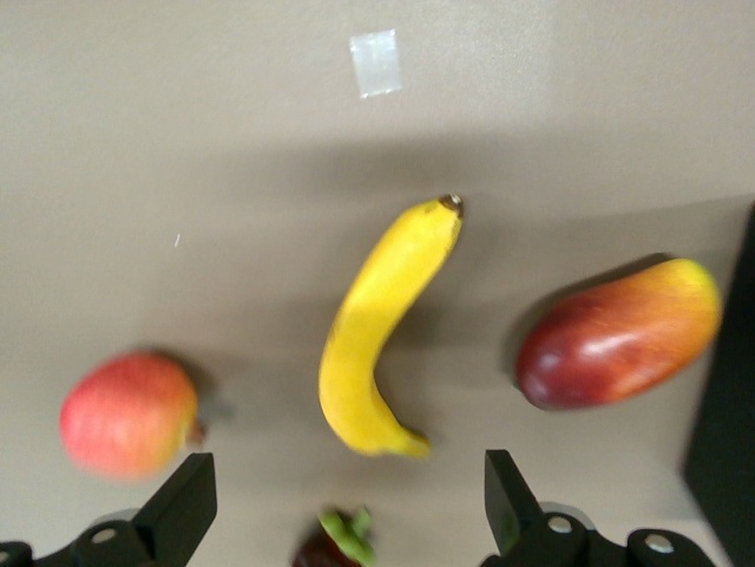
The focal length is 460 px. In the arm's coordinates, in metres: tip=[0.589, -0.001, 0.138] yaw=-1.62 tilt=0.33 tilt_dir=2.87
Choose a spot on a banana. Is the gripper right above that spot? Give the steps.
Banana: at (378, 337)
Where the gripper would land: (376, 321)
Error right in the picture ≈ 0.001 m
Error up in the picture ≈ -0.011 m
Picture right, in the arm's axes = (cos(yaw), sin(yaw)) = (cos(-1.62), sin(-1.62)) = (-0.049, -0.999)
Picture up, in the arm's axes = (-sin(yaw), cos(yaw)) = (0.999, -0.049)
Move = error right × picture right + error up × picture up = 0.001 × (-0.049, -0.999) + (-0.011) × (0.999, -0.049) = (-0.011, 0.000) m
Target = tip + move = (0.589, -0.001) + (-0.011, 0.000) = (0.578, -0.001) m
Distance to move = √((-0.011)² + 0.000²) = 0.011 m
Lined up (within 0.02 m)? 0.011 < 0.02, so yes
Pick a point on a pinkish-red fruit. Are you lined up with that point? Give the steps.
Pinkish-red fruit: at (129, 415)
Where the gripper would land: (376, 321)
Error right in the picture ≈ -0.148 m
Error up in the picture ≈ -0.053 m
Picture right, in the arm's axes = (cos(yaw), sin(yaw)) = (cos(-1.62), sin(-1.62)) = (-0.049, -0.999)
Picture up, in the arm's axes = (-sin(yaw), cos(yaw)) = (0.999, -0.049)
Move = error right × picture right + error up × picture up = -0.148 × (-0.049, -0.999) + (-0.053) × (0.999, -0.049) = (-0.046, 0.150) m
Target = tip + move = (0.589, -0.001) + (-0.046, 0.150) = (0.543, 0.149) m
Distance to move = √((-0.046)² + 0.150²) = 0.157 m
Lined up (within 0.02 m)? 0.157 ≥ 0.02, so no
